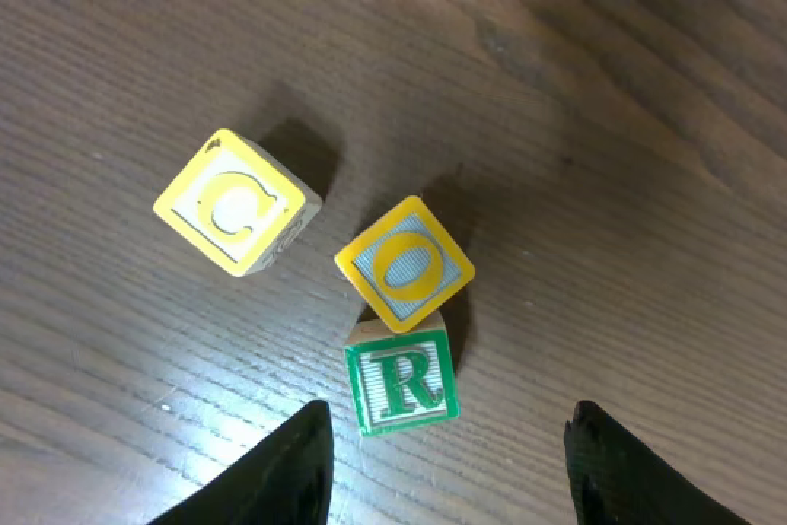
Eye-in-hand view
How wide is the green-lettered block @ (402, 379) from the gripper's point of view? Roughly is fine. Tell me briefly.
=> Around 3 cm, I'd say.
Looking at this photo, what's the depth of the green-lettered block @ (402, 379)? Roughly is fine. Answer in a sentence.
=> It's about 14 cm away.
